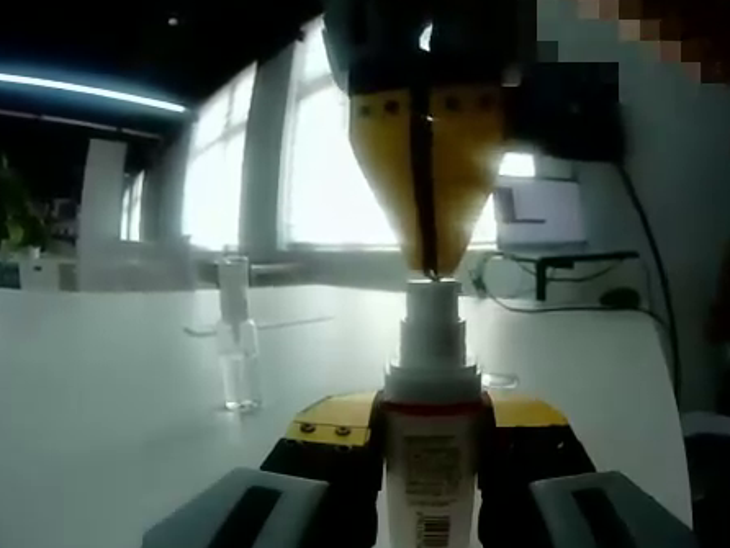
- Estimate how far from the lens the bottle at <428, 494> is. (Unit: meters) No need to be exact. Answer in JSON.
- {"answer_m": 0.09}
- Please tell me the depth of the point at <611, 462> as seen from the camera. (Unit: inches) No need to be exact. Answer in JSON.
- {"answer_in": 5}
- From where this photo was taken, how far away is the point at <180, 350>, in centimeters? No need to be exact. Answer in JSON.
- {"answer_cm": 41}
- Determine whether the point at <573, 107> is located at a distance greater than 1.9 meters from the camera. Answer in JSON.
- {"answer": false}
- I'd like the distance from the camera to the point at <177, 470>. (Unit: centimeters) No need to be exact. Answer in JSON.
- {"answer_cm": 16}
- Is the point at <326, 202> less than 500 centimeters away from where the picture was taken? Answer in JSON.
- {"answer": true}
